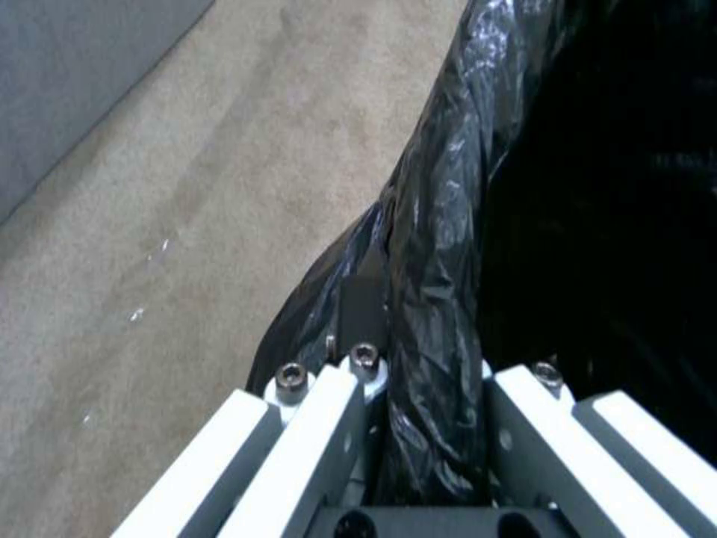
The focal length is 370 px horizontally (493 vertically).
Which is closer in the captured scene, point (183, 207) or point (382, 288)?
point (382, 288)

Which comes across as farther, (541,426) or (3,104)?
(3,104)

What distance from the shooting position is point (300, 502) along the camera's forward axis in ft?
0.205

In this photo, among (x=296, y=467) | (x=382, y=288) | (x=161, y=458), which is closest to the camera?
(x=296, y=467)

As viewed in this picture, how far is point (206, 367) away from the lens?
0.424 m

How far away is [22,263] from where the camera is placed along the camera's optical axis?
433mm

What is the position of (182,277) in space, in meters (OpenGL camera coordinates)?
(-0.226, -0.007, -0.467)

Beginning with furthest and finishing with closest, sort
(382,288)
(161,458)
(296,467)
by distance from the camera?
(161,458) → (382,288) → (296,467)

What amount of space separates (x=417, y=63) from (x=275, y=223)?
1.513ft

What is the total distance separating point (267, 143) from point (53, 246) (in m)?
0.305

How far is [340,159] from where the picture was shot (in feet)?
2.023

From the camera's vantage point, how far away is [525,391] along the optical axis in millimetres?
82

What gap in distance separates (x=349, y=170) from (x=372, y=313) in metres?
0.519

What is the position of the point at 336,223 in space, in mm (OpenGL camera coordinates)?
(-34, 54, -555)

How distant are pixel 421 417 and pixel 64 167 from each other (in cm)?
60.5

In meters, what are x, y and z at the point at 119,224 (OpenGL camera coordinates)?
(-0.318, 0.046, -0.481)

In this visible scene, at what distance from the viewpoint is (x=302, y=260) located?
0.514 m

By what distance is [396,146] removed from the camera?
65.8 centimetres

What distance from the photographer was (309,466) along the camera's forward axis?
0.223ft

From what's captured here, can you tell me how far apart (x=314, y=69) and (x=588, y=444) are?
28.66 inches

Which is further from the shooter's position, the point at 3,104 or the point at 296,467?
the point at 3,104

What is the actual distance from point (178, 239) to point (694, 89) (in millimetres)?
511

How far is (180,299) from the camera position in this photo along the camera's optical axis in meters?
0.454
